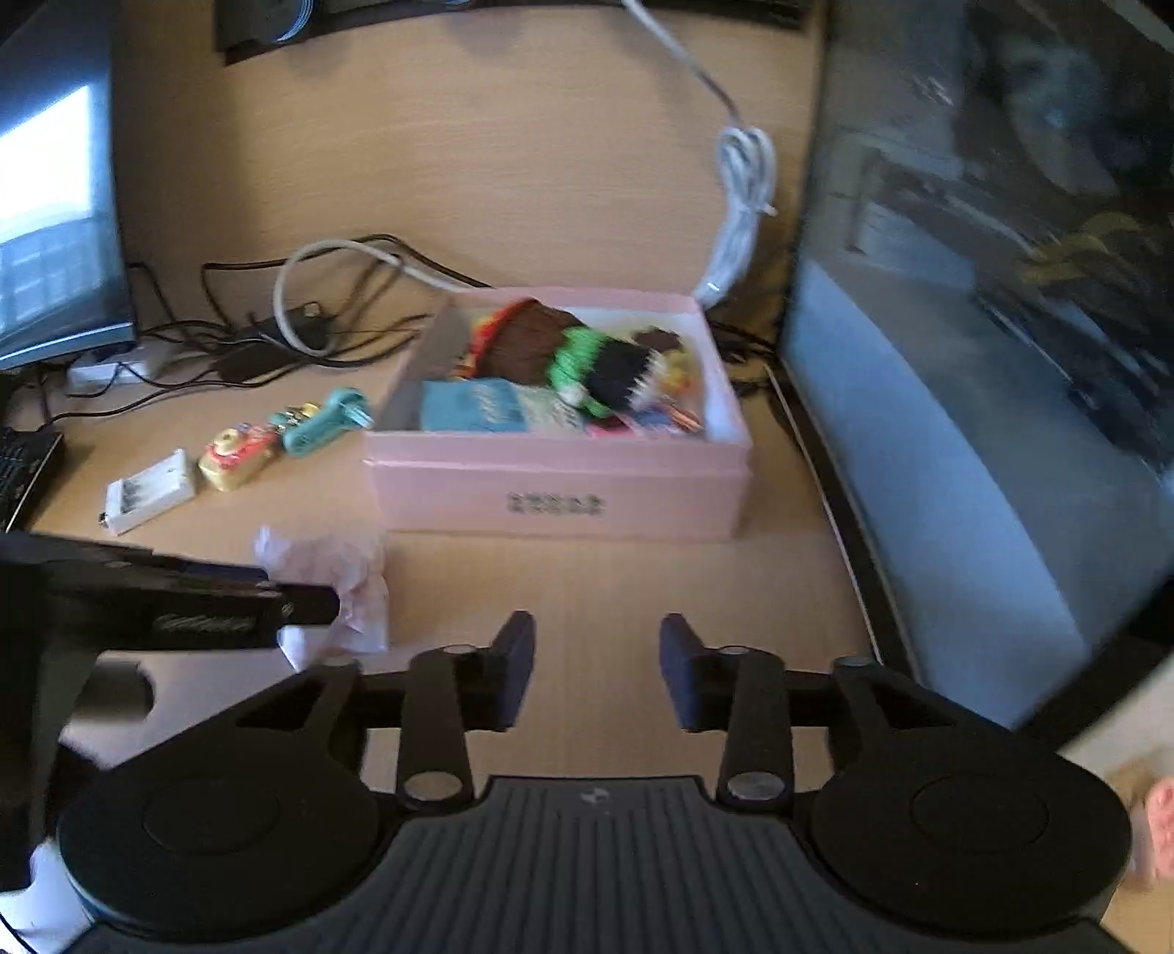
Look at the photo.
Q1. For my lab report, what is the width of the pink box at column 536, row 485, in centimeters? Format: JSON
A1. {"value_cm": 20.9}

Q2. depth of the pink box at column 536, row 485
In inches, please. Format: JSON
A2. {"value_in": 11.6}

